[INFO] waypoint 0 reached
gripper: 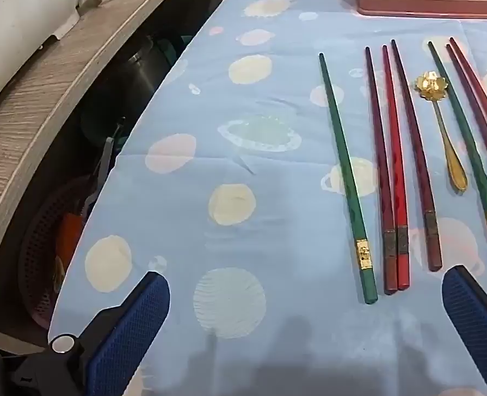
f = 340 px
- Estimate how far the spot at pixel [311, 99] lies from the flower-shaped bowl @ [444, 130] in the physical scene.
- approximately 4.5 inches
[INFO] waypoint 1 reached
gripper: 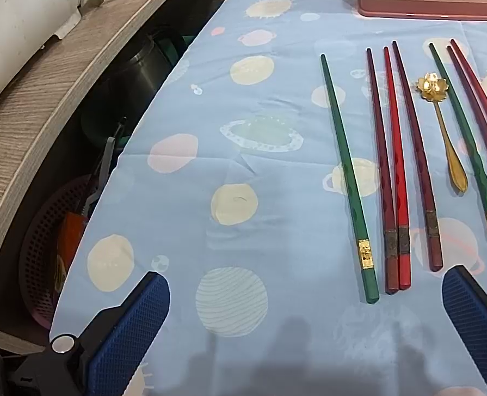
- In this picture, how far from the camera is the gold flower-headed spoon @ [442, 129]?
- approximately 8.8 inches
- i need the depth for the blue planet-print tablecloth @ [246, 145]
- approximately 10.6 inches
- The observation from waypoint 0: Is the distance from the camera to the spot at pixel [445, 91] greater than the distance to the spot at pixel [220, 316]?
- yes
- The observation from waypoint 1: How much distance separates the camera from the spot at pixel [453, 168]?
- approximately 7.9 inches
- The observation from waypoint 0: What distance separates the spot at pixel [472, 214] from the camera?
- approximately 7.1 inches
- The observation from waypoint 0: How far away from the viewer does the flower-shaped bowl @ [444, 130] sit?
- approximately 8.7 inches
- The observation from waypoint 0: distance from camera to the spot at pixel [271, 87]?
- approximately 11.7 inches
